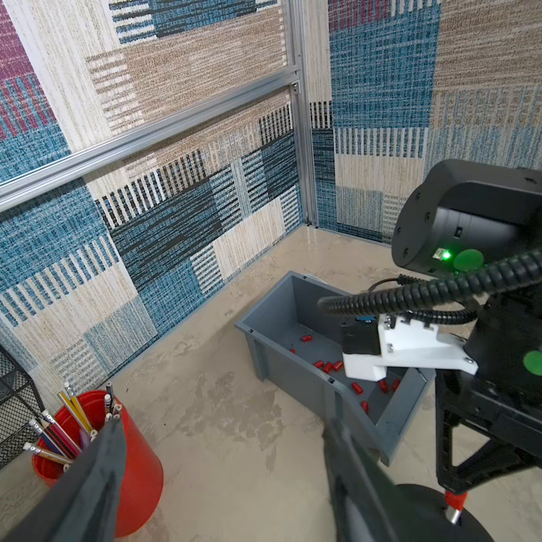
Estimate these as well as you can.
Question: my fingertips and the red cup near (143, 475), less than 80 cm apart? Return a boolean.
Answer: True

